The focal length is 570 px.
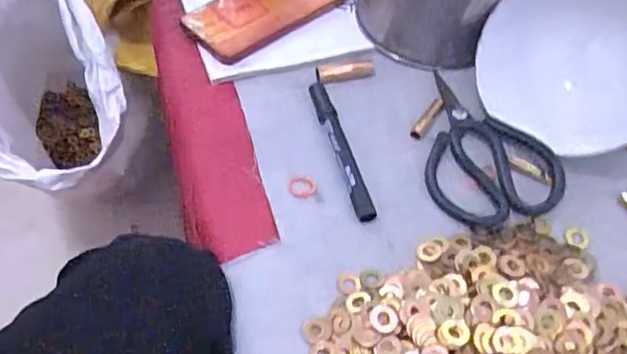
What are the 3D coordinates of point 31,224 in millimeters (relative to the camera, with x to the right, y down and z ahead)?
(-467, 78, 911)

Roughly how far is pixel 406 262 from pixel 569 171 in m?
0.15

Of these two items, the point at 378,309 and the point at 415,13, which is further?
the point at 415,13

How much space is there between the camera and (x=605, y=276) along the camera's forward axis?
40.1cm

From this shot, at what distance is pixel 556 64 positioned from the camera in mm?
458

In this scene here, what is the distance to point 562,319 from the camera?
13.64 inches

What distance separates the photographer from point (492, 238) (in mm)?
405

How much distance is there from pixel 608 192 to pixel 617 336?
12.8cm

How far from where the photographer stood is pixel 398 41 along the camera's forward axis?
1.677 ft

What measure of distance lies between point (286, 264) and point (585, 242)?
0.21 m

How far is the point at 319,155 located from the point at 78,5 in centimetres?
39.7

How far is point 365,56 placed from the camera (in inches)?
20.17

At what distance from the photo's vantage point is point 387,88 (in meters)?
0.49

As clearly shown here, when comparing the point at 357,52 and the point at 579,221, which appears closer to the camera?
the point at 579,221

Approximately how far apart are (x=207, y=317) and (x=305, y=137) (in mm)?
165

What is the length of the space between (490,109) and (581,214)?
0.10 meters

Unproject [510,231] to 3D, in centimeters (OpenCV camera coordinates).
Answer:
(13.5, 3.8, 41.1)

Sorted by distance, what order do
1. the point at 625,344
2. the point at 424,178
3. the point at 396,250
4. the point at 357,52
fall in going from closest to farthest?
the point at 625,344 → the point at 396,250 → the point at 424,178 → the point at 357,52

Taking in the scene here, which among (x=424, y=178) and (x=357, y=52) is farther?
(x=357, y=52)

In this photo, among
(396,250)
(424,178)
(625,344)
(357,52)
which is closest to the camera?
(625,344)

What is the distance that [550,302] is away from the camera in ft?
1.16

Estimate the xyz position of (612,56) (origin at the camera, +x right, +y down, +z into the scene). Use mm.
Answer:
(221, -89, 451)

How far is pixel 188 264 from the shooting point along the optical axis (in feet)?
1.21
